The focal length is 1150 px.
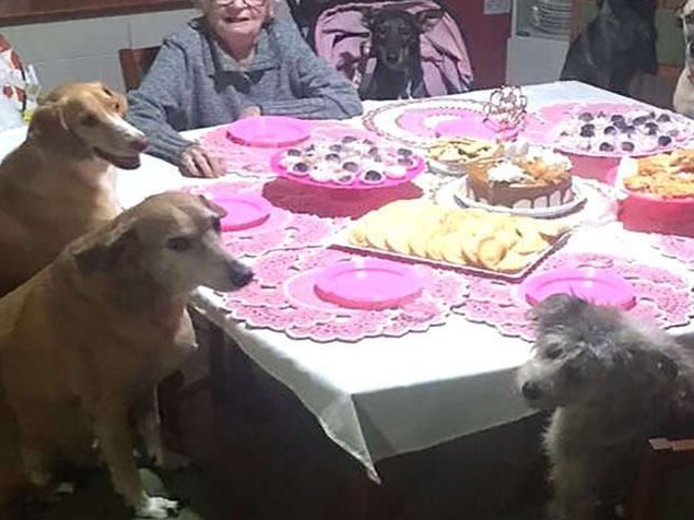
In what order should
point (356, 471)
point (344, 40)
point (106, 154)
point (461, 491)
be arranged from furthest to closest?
point (344, 40)
point (461, 491)
point (106, 154)
point (356, 471)

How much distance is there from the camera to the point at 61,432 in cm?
166

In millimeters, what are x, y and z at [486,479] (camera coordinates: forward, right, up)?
(2271, 276, -433)

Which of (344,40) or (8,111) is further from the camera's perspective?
(344,40)

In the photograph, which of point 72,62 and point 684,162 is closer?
point 684,162

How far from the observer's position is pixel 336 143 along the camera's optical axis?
213 cm

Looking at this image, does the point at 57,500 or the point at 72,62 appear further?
the point at 72,62

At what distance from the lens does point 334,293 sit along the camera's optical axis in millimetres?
1611

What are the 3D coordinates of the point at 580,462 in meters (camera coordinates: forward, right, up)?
(1.39, 0.28, -0.25)

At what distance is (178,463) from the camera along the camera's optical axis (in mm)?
1725

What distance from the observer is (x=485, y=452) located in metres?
2.37

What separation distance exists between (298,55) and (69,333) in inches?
47.0

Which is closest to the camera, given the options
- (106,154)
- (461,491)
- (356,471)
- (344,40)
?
(356,471)

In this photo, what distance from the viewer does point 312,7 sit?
3.23 meters

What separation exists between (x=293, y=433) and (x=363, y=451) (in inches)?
44.7

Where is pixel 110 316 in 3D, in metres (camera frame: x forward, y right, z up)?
(1.58, -0.31, -0.07)

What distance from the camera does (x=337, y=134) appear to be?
232 centimetres

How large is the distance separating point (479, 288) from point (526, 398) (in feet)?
0.91

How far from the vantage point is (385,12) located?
3.15 metres

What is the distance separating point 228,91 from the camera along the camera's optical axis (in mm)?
2569

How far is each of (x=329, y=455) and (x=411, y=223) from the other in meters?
0.81

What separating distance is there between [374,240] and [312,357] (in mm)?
346

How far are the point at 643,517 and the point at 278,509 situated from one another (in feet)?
3.92
